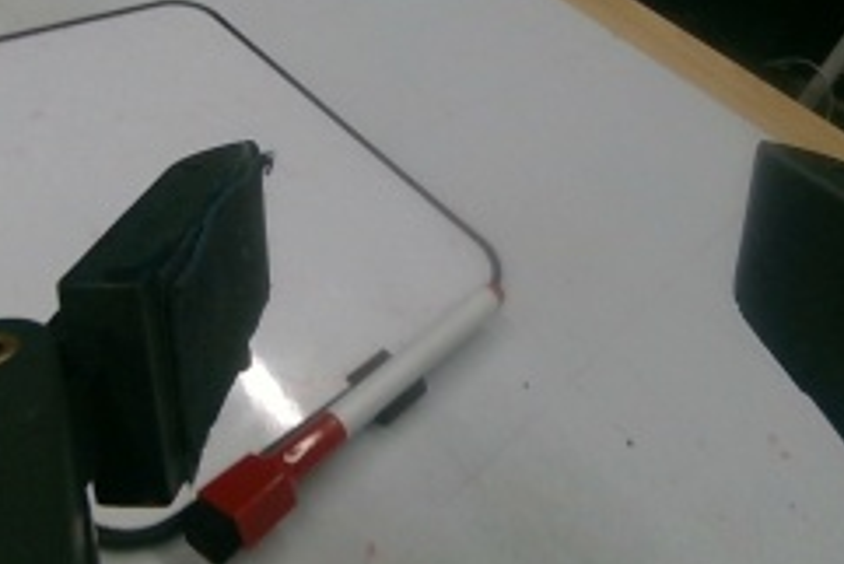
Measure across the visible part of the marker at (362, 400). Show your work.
True span ~ 11.8 cm
Edge pixels: (193, 546), (493, 289)
Apparent span = sqrt((493 - 193)**2 + (546 - 289)**2) = 395 px
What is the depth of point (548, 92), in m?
0.38
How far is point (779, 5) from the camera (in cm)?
165.0
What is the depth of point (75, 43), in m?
0.31
